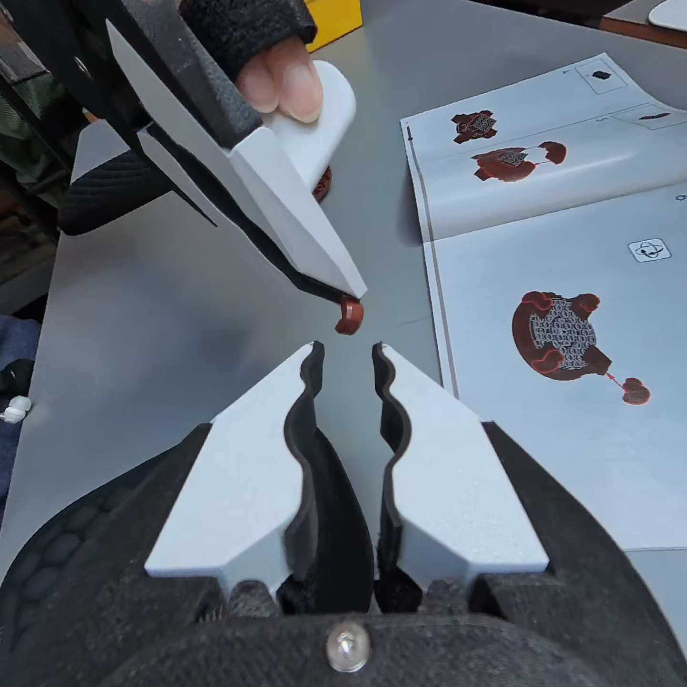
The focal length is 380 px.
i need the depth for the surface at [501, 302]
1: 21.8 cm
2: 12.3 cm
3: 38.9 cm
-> 1
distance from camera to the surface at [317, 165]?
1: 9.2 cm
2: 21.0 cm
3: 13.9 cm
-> 3
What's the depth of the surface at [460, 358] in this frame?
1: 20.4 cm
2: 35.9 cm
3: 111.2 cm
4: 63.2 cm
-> 1
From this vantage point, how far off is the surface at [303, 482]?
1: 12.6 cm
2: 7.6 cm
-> 2
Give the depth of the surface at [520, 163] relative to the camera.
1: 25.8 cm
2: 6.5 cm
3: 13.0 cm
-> 1
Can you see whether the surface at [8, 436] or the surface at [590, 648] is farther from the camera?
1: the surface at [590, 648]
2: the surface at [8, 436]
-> 2
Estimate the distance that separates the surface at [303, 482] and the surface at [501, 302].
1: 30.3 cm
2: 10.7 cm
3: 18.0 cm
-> 3
